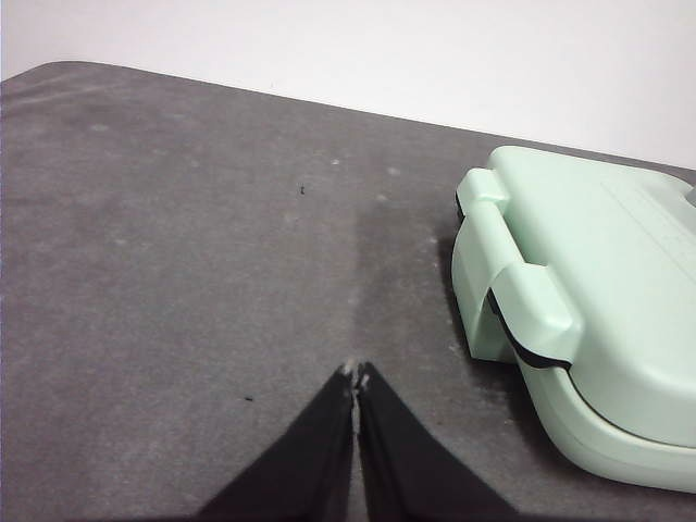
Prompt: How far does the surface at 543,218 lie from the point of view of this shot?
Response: Approximately 29cm

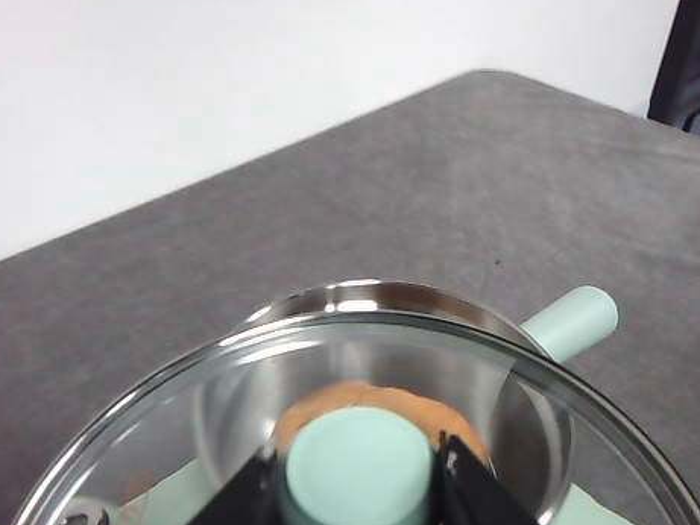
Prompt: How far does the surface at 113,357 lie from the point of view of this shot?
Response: Approximately 49cm

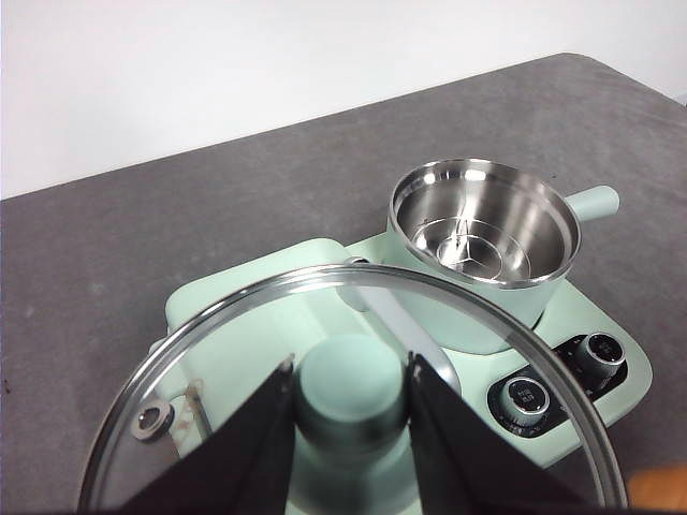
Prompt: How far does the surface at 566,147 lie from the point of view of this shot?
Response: Approximately 74cm

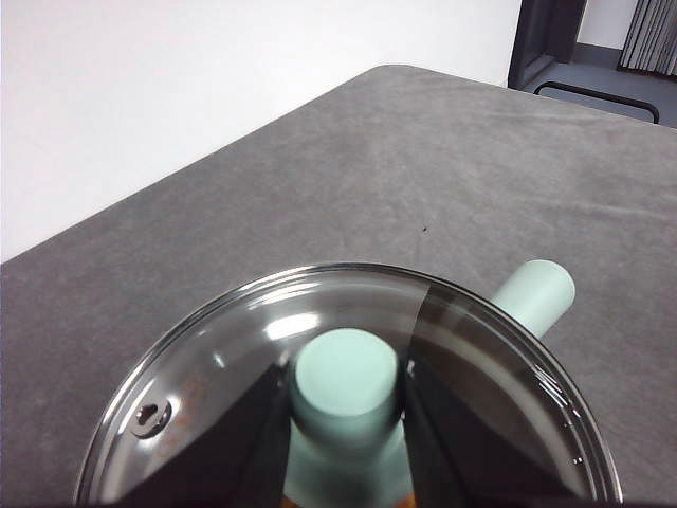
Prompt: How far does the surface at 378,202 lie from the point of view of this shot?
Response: Approximately 51cm

